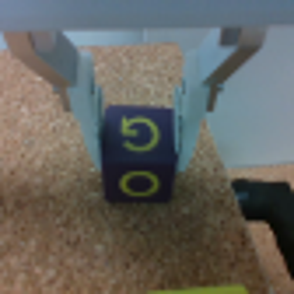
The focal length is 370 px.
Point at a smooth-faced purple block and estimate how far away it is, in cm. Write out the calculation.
Position in the image: (138, 155)
Edge pixels: (103, 154), (173, 154)
Size in pixels = 173 - 103 = 70 px
Physical size ≈ 3.5 cm
Depth = focal length * physical size / size in pixels = 370 * 3.5 / 70 = 18.5 cm
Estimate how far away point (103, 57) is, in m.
0.30
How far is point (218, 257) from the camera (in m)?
0.17
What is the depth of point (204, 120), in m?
0.24
